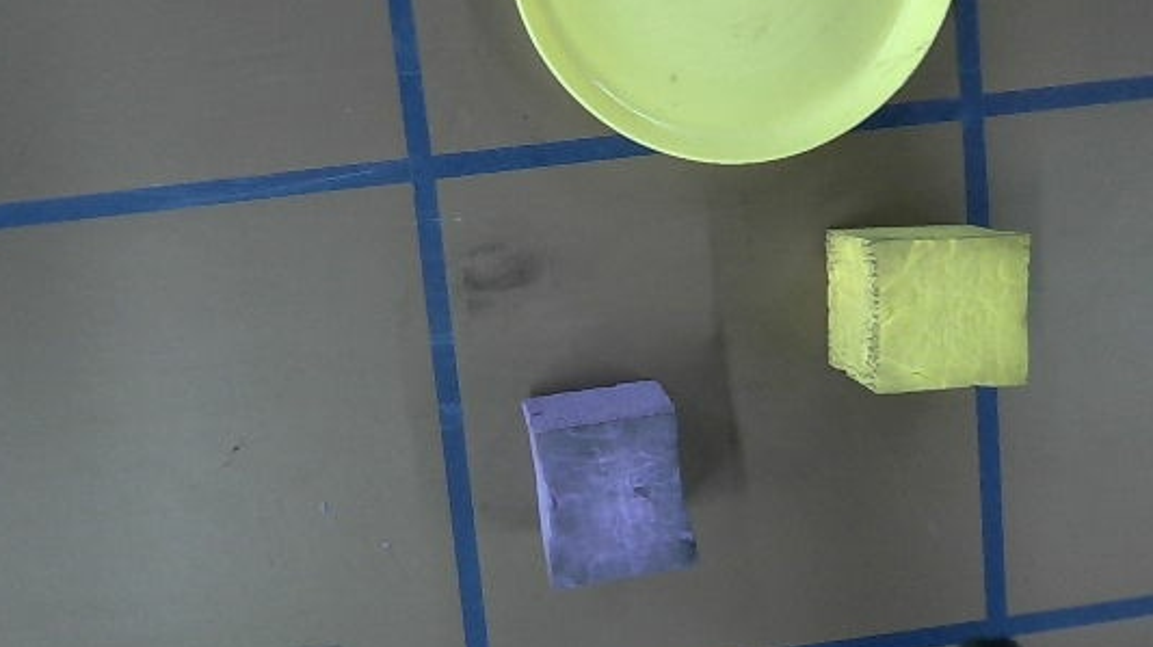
<question>An instruction says 'move ___ from the purple block seen at [604, 444] to reach the yellow block seen at [926, 299]' in the camera's view. Which word would make it wrong, left or right?</question>
<answer>left</answer>
<question>Suppose the frame were flipped horizontally; would the purple block seen at [604, 444] then be leftward of the yellow block seen at [926, 299]?</question>
<answer>no</answer>
